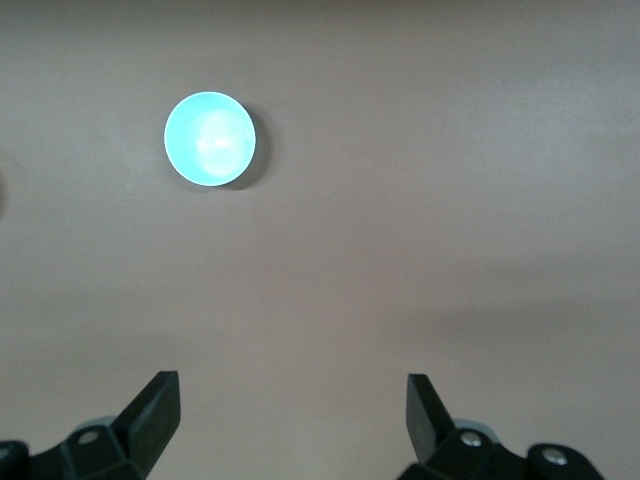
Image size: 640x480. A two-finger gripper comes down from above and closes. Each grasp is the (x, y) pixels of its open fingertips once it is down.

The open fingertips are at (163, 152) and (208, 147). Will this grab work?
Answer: Yes

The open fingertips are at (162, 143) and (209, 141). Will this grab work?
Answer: Yes

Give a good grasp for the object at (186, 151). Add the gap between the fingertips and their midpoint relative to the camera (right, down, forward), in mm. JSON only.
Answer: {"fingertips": [[161, 133], [211, 136]], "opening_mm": 70, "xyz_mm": [-187, -146, 528]}

